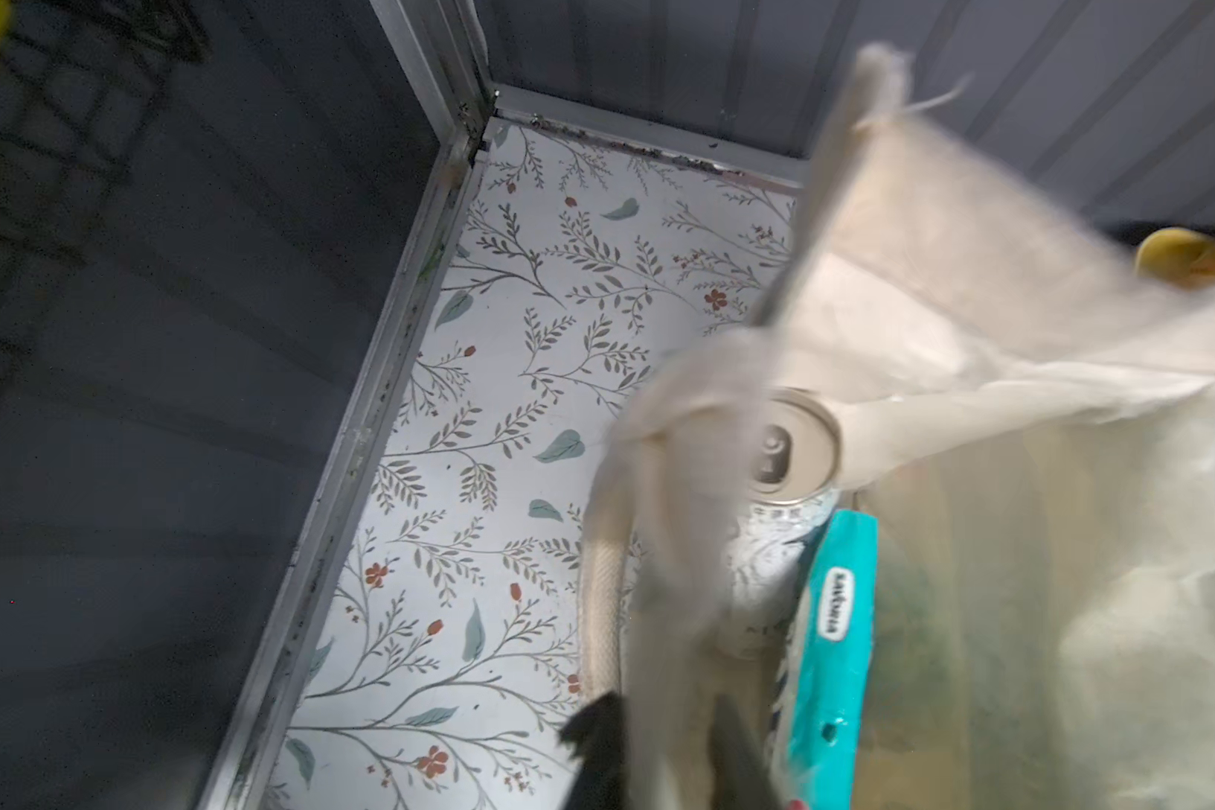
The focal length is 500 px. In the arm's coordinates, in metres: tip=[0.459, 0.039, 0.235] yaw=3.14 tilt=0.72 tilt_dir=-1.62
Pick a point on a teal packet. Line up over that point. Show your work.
Teal packet: pixel (832, 648)
Going straight down, the gripper lands at: (646, 626)
Offset right in the picture ≈ 0.064 m
Offset up in the picture ≈ 0.002 m
Picture right, in the arm's axes = (cos(yaw), sin(yaw)) = (cos(3.14), sin(3.14)) = (-1.000, 0.002)
Picture up, in the arm's axes = (-sin(yaw), cos(yaw)) = (-0.002, -1.000)
Move = offset right * picture right + offset up * picture up = 0.064 * (-1.000, 0.002) + 0.002 * (-0.002, -1.000) = (-0.064, -0.002) m
Target = tip + move = (0.459, 0.039) + (-0.064, -0.002) = (0.395, 0.037) m
Length of the move = sqrt((-0.064)^2 + (-0.002)^2) = 0.064 m
Lined up before the move (within 0.02 m)? 0.064 >= 0.02, so no
